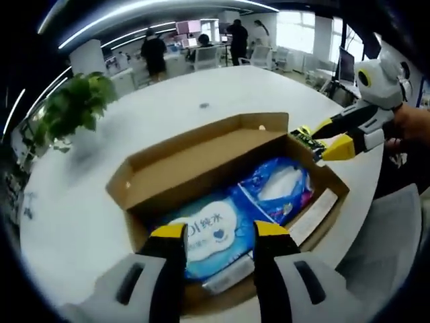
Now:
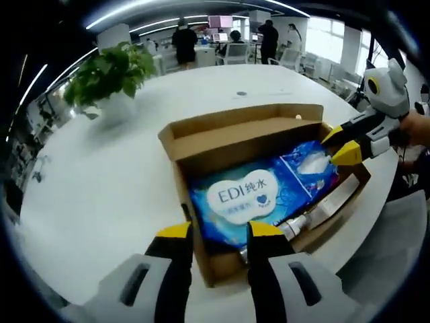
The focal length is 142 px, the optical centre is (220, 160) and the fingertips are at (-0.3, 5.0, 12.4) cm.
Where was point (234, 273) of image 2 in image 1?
[199, 303]
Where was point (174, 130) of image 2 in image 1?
[131, 163]
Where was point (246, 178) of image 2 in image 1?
[202, 213]
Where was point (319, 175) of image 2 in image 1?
[285, 199]
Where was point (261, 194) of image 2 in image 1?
[218, 228]
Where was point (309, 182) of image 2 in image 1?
[273, 207]
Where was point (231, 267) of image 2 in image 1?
[196, 296]
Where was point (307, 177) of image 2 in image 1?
[270, 203]
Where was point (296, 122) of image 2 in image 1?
[258, 136]
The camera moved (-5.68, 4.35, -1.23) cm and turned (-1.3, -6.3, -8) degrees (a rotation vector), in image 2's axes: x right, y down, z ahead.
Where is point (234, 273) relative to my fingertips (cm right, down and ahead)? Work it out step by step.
Match in image 1: (199, 303)
Lens distortion: too large to triangulate
Depth ≈ 14.5 cm
Right of the camera ≈ 1.9 cm
Down from the camera ≈ 15.1 cm
Offset = (right, down, depth) - fingertips = (1.9, 15.1, 14.5) - (-0.3, 5.0, 12.4) = (2.2, 10.1, 2.1) cm
If I closed now, would that point be between the fingertips? no
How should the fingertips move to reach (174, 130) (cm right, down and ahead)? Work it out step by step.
Match in image 1: (131, 163)
Lens distortion: too large to triangulate
Depth ≈ 30.5 cm
Right of the camera ≈ -10.4 cm
Down from the camera ≈ -6.8 cm
Offset = (right, down, depth) - fingertips = (-10.4, -6.8, 30.5) - (-0.3, 5.0, 12.4) = (-10.1, -11.8, 18.1) cm
If I closed now, would that point be between the fingertips? no
